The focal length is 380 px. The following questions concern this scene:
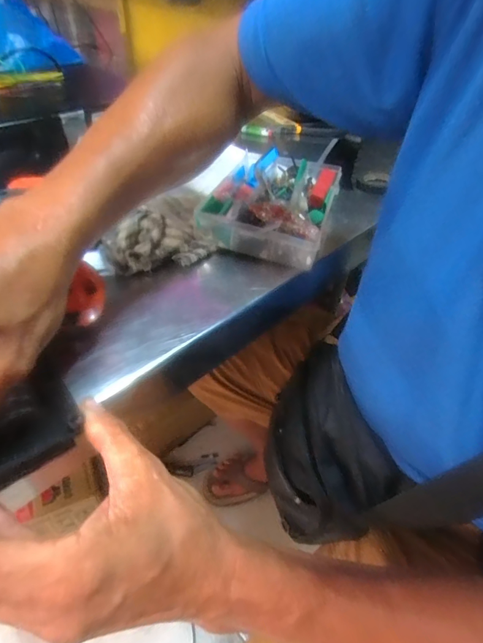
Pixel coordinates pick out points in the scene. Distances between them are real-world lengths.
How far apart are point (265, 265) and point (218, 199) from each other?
3.57 inches

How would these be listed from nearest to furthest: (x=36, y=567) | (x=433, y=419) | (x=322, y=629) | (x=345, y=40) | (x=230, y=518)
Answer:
(x=36, y=567)
(x=322, y=629)
(x=345, y=40)
(x=433, y=419)
(x=230, y=518)

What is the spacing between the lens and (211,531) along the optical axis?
20.4 cm

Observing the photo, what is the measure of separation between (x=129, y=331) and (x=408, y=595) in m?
0.255

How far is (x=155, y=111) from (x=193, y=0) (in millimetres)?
549

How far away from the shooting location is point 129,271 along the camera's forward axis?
1.171 feet

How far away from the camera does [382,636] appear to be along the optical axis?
0.679 ft

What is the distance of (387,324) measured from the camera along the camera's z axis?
0.314m

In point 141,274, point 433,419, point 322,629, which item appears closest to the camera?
point 322,629

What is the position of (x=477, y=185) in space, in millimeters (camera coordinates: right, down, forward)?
(137, -79, 220)

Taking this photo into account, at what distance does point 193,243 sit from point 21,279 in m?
0.227

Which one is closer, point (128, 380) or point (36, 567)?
point (36, 567)

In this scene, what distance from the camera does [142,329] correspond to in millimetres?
309

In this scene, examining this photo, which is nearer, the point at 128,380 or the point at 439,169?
the point at 439,169

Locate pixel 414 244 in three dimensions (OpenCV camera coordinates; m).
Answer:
(0.122, -0.055, 0.267)

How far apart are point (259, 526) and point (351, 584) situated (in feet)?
2.611

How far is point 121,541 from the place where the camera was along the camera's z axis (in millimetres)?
178

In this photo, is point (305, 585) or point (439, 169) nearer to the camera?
point (305, 585)

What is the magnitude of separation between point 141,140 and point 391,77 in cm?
16.1

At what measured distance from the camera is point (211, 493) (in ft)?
2.938

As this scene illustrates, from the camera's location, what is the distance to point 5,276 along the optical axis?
169mm

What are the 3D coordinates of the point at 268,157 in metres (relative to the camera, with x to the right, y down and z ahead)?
(0.035, -0.212, 0.492)

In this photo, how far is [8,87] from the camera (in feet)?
1.625
